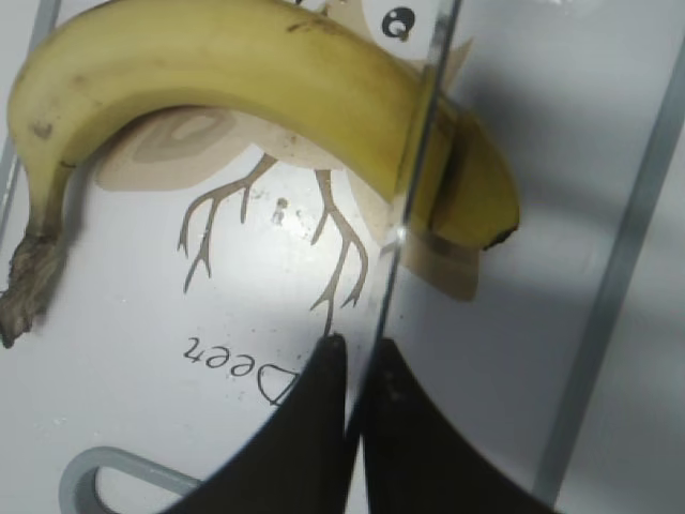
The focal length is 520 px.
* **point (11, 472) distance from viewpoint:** 20.2 cm
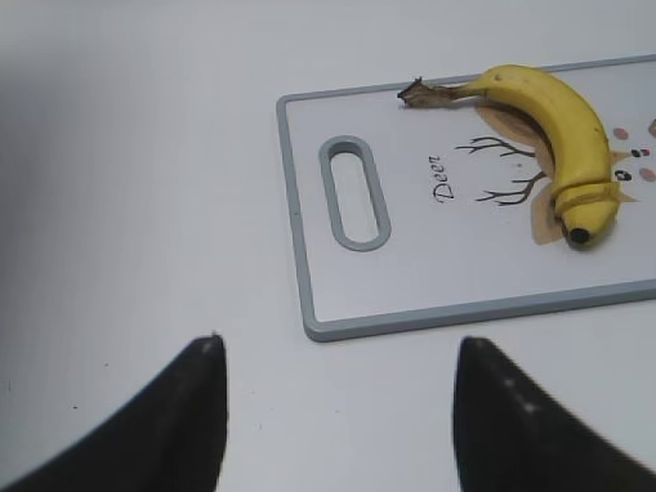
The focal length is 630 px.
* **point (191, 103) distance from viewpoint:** 51.6 cm
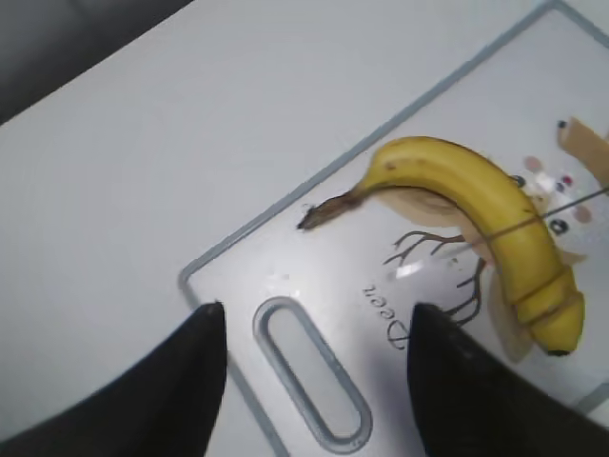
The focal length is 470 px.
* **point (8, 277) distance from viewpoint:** 36.4 cm
